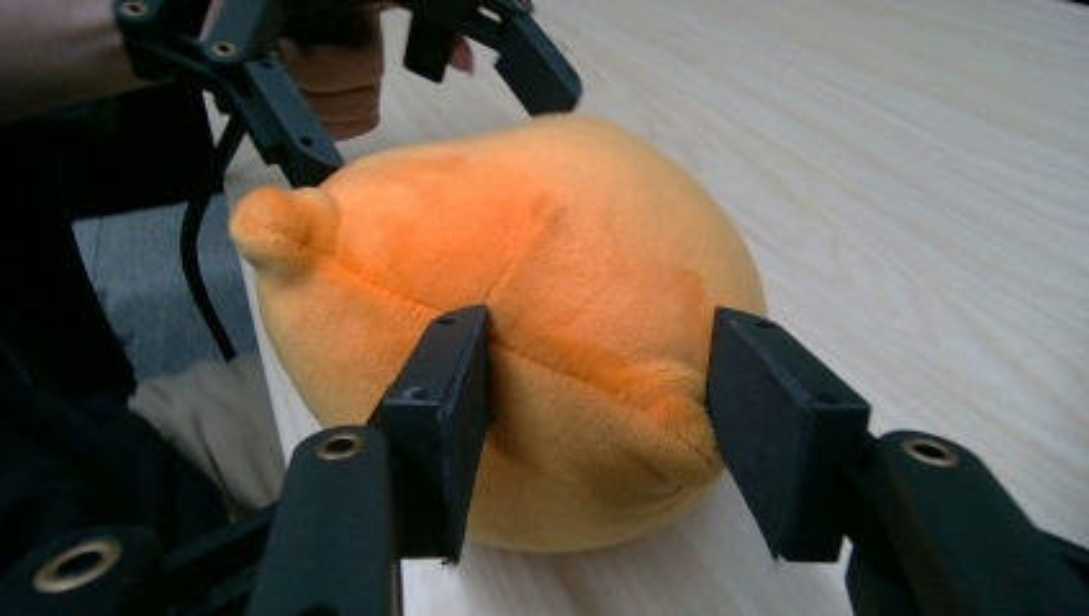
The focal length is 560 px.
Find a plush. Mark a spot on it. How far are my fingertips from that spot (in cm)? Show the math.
Where the fingertips would meet: at (588, 340), depth ≈ 11.2 cm
Plush: at (538, 219), depth ≈ 10.6 cm
Forward = object depth - fingertip depth = 10.6 - 11.2 = -0.6 cm
Right of the fingertips ≈ -1.0 cm
Down from the fingertips ≈ -2.3 cm
Distance = sqrt(forward^2 + right^2 + down^2) = sqrt((-0.6)^2 + (-1.0)^2 + (-2.3)^2) = 2.6 cm
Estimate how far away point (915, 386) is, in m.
0.200
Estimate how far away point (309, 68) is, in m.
0.219
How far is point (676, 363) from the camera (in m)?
0.104
